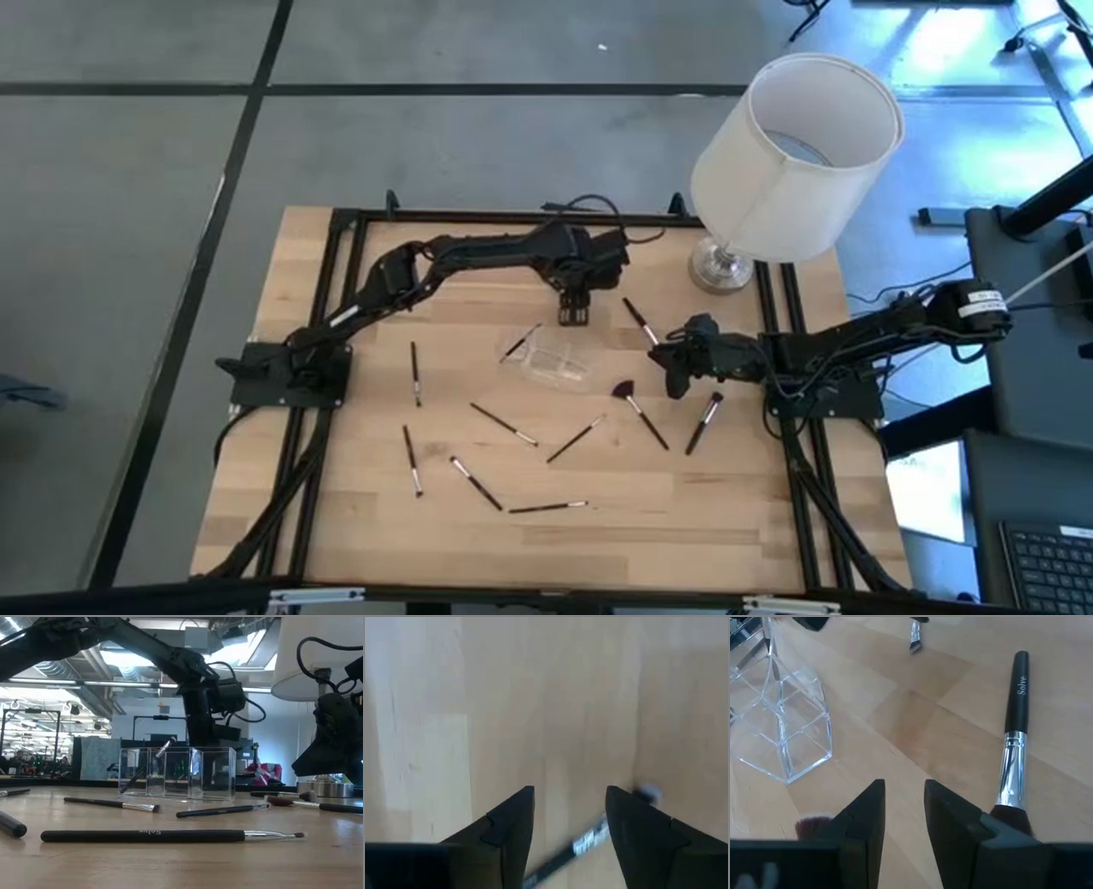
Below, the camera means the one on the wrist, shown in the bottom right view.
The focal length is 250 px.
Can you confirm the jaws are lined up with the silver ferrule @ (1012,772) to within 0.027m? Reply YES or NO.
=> NO
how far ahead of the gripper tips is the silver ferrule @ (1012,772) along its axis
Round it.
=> Around 0.03m forward.
